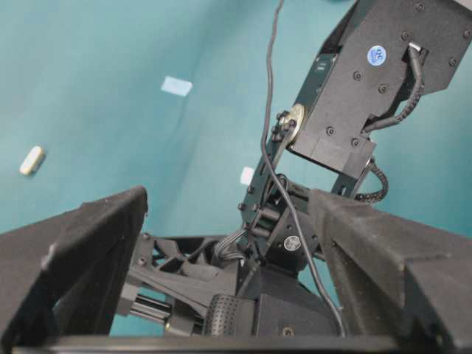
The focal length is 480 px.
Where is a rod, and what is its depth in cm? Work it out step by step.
Pixel: (32, 159)
Endpoints: (23, 175), (43, 147)
Size in the image = √((43 - 23)² + (175 - 147)²) = 34 px
Real size ≈ 2.9 cm
Depth = focal length · real size / size in the image = 480 · 2.9 / 34 = 40.9 cm
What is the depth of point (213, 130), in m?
0.47
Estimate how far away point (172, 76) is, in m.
0.48
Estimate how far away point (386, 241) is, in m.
0.10
